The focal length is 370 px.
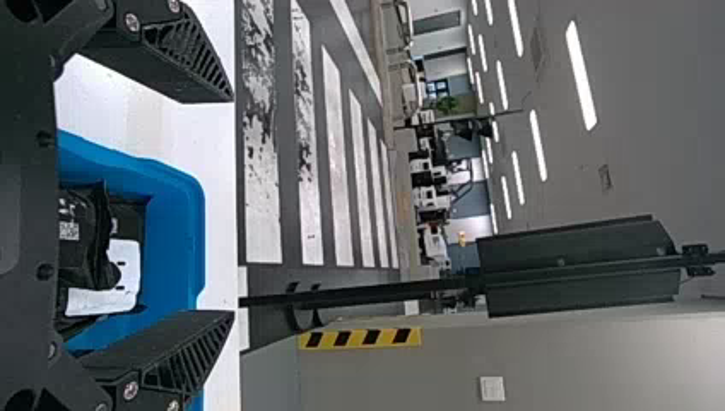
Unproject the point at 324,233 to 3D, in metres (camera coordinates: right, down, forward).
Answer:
(-0.365, 0.249, 3.123)

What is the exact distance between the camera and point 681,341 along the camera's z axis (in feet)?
6.14

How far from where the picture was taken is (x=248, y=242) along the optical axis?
6.552 ft

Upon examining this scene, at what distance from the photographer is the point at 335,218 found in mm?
3470

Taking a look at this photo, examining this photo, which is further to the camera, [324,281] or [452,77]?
[452,77]

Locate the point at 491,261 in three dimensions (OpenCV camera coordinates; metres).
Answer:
(0.510, 0.235, 1.525)

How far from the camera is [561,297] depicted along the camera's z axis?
4.626 ft

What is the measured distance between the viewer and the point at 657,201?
2.93 meters

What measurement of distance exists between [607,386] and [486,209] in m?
5.04

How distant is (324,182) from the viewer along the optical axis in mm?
3284

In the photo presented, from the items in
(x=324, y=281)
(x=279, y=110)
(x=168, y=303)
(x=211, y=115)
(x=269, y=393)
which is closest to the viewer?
(x=168, y=303)

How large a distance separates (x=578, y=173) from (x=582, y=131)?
0.51 metres

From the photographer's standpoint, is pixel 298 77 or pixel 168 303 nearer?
pixel 168 303

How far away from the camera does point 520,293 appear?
1449mm

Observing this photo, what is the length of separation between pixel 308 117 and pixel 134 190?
2853mm

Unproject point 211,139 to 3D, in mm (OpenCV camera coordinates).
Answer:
(-233, -96, 551)

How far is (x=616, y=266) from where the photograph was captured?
1.36 metres

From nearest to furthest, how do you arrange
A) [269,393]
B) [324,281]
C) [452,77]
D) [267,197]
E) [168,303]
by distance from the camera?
1. [168,303]
2. [269,393]
3. [267,197]
4. [324,281]
5. [452,77]

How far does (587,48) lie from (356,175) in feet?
9.04

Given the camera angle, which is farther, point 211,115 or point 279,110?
point 279,110

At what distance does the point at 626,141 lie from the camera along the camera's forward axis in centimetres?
327.0

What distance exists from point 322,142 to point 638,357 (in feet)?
8.78

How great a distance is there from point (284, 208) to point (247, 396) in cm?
114.0
